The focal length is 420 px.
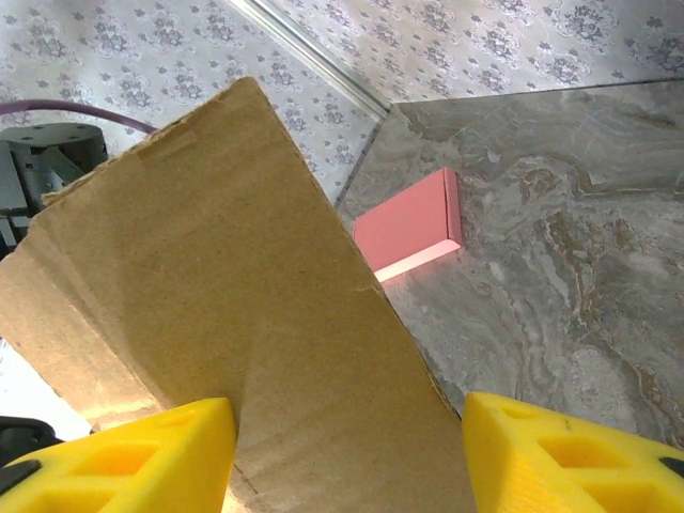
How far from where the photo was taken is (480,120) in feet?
2.091

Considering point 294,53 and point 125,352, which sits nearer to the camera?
point 125,352

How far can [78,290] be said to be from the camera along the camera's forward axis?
3.53 inches

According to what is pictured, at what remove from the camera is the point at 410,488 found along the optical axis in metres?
0.097

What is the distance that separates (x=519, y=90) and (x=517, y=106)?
0.080ft

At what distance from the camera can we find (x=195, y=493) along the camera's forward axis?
0.072 m

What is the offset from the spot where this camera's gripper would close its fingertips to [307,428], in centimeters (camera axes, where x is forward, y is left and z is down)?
(0.3, 0.9, 0.4)

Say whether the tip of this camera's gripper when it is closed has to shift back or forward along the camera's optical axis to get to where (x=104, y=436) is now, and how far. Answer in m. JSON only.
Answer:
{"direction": "back", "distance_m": 0.021}

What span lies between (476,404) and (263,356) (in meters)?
0.046

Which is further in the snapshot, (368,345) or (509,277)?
(509,277)

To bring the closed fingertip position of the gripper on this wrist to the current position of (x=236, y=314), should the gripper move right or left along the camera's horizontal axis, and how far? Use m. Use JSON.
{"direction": "left", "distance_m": 0.024}

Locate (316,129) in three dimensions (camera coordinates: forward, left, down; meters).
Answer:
(0.848, 0.054, -0.258)

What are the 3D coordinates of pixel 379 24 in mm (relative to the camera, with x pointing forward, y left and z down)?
(614, -54, -345)

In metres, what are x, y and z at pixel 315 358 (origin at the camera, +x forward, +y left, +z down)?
(0.093, 0.006, 0.023)

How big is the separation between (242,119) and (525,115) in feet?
1.908

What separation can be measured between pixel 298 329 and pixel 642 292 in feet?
1.306

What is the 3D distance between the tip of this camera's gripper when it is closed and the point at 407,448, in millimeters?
16

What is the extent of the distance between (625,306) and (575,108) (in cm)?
26.5

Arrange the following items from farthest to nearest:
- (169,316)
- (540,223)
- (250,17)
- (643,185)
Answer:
(250,17) > (540,223) > (643,185) > (169,316)

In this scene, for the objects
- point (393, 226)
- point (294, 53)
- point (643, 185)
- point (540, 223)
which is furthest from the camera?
point (294, 53)

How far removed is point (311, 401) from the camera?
95mm

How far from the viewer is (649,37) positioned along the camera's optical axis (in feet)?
1.319

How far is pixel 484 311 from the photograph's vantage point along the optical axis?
0.495 metres

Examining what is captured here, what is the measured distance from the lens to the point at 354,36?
2.261 ft

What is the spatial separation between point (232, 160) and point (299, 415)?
58 mm

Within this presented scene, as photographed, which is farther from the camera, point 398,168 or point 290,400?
point 398,168

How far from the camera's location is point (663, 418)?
328mm
